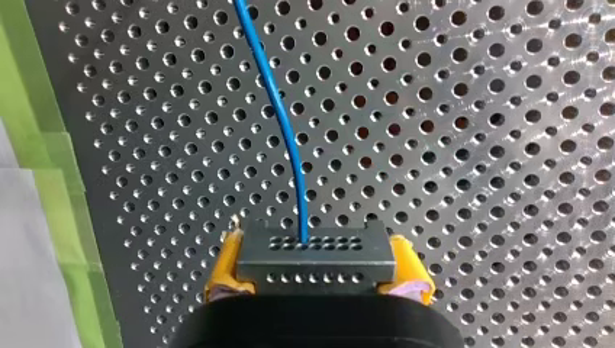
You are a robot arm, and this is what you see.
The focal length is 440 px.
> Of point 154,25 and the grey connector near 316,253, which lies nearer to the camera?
grey connector near 316,253
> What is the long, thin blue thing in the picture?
It looks like a blue wire or cable.
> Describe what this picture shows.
A gripper with orange-yellow fingers holds a grey block with rows of holes and a blue wire running from it, over a perforated metal surface with green tape along the left side.
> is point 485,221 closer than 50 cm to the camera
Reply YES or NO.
YES.
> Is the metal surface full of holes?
Yes, it's perforated.
